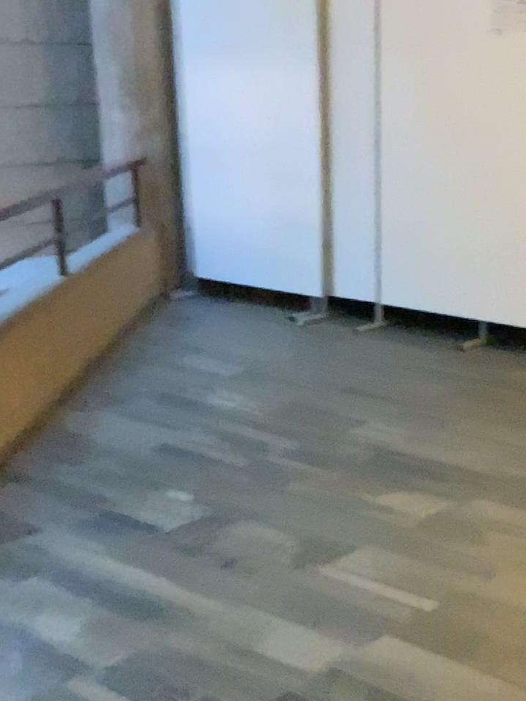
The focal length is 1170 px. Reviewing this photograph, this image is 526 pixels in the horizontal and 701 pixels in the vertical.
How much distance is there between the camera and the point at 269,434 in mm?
4750

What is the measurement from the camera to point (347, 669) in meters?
2.88

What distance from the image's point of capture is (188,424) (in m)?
4.92

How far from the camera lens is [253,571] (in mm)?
3492

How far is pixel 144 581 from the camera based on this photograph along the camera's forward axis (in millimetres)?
3453

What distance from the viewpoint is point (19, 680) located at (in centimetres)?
291

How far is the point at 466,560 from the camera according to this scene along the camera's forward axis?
3.49 m
